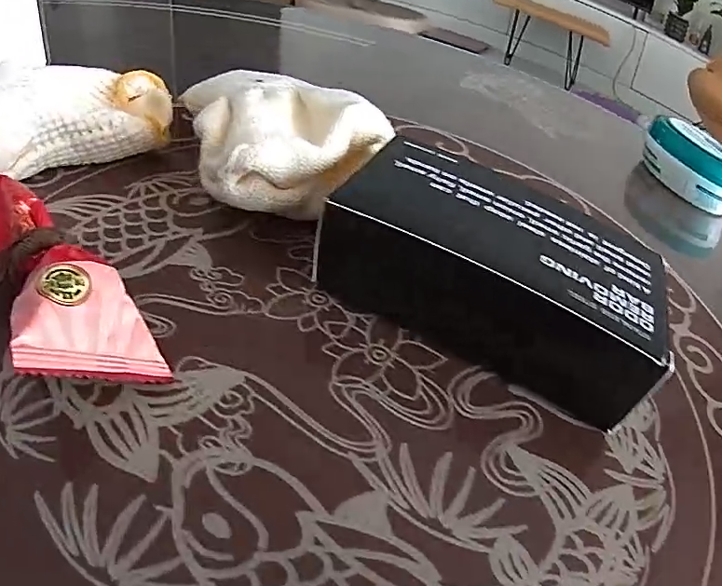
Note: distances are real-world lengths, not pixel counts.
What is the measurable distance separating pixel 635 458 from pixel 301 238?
13.0cm

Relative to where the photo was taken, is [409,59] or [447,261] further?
[409,59]

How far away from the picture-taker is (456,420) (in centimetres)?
15.1

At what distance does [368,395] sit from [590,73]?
2.640 meters

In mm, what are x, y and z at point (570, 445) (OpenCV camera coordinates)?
(61, 39, 153)

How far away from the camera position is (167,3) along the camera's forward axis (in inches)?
19.04

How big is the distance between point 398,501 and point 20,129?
0.203m

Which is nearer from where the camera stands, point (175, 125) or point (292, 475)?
point (292, 475)

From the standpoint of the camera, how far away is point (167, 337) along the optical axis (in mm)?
155

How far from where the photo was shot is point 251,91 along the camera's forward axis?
0.651 feet

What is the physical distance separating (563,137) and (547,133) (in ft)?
0.038

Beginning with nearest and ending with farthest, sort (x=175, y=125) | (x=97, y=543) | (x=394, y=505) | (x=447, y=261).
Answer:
(x=97, y=543) < (x=394, y=505) < (x=447, y=261) < (x=175, y=125)

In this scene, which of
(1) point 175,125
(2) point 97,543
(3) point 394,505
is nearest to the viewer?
(2) point 97,543

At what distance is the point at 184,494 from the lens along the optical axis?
119 mm

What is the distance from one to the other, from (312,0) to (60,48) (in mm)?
2421

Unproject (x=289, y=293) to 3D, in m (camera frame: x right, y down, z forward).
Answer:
(-0.022, 0.000, 0.177)

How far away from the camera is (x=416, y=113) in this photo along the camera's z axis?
31.0 centimetres

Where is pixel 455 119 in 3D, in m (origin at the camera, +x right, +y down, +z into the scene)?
(0.056, -0.099, 0.315)

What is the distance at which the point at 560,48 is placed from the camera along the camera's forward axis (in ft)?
7.527

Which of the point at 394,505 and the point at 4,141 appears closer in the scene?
the point at 394,505

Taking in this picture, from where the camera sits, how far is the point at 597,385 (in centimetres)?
15.1

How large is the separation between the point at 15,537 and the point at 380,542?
84 mm

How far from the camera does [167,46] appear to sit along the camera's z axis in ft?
1.192
